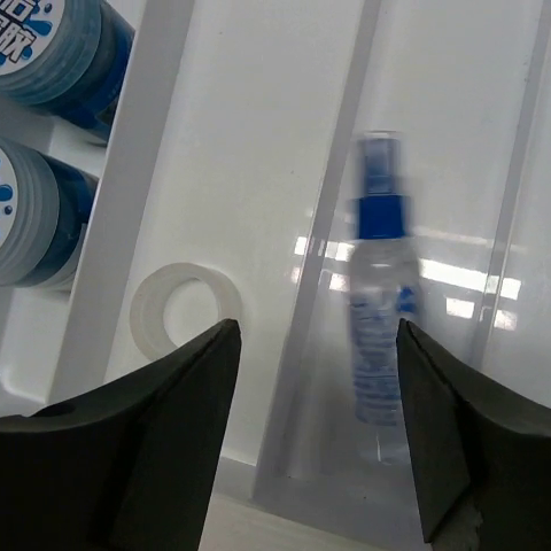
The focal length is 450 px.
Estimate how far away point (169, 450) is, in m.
0.089
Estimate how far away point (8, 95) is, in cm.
19.1
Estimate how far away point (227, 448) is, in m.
0.220
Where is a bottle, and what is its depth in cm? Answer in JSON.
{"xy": [383, 263], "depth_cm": 21.3}
